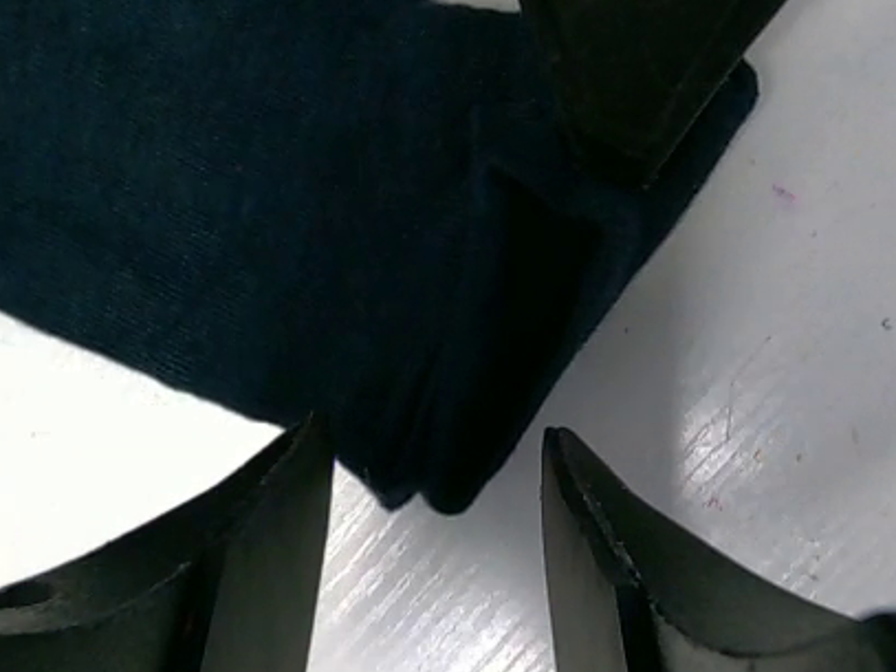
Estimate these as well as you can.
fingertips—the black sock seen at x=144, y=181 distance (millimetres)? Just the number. 76
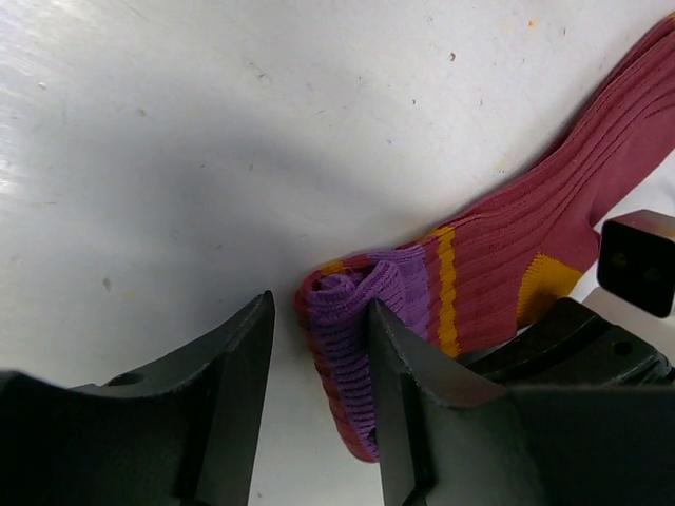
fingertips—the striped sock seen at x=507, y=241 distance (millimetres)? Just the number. 105
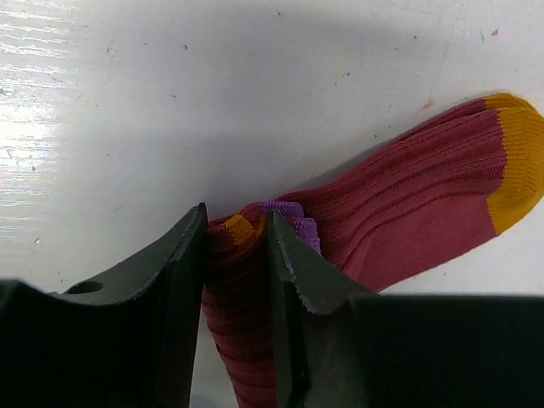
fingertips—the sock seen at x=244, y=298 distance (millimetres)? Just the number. 30
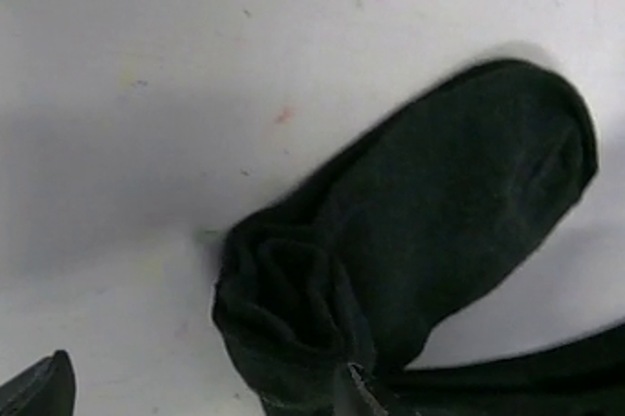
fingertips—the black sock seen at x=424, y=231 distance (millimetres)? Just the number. 118
